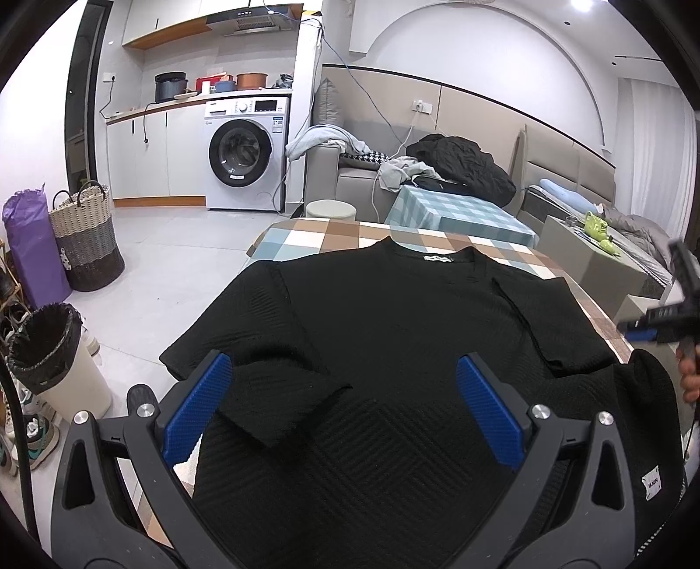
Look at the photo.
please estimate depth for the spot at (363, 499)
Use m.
0.128 m.
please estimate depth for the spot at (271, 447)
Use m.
0.144 m.
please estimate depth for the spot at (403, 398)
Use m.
0.200 m.
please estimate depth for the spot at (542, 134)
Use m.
1.977 m.
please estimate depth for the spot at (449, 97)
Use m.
1.933 m.
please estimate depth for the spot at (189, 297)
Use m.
1.023 m.
